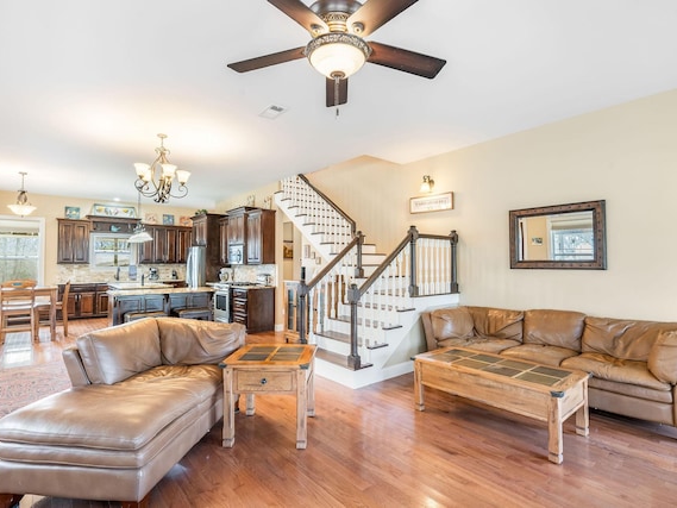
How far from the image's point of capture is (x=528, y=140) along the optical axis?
448 cm

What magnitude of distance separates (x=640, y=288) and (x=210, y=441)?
422 cm

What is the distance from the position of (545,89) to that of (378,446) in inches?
137

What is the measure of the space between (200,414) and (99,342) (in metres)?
0.87

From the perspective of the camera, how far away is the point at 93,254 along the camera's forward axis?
8874 millimetres

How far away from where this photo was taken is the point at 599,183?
395 centimetres

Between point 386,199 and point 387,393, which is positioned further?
point 386,199

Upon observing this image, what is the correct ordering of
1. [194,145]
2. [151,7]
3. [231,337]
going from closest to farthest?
[151,7]
[231,337]
[194,145]

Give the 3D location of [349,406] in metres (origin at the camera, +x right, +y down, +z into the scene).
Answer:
(0.10, 1.43, 3.46)

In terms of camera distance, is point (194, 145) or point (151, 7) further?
point (194, 145)

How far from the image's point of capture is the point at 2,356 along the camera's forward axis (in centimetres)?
511

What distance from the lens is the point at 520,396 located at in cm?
268

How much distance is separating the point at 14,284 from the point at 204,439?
5.48 meters

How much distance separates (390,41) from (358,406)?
3.09 metres

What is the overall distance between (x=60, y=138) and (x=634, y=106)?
652cm

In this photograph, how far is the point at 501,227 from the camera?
4756 mm

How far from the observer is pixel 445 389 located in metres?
3.15

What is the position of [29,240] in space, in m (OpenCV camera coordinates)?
(-6.95, -0.30, 8.16)

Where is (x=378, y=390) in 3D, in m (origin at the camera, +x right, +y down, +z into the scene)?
(0.43, 1.45, 3.89)

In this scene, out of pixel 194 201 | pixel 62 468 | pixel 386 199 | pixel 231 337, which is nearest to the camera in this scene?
pixel 62 468

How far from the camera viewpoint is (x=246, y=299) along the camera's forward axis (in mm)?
6945

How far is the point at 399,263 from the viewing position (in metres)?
4.73

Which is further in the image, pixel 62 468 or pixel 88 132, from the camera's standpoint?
pixel 88 132
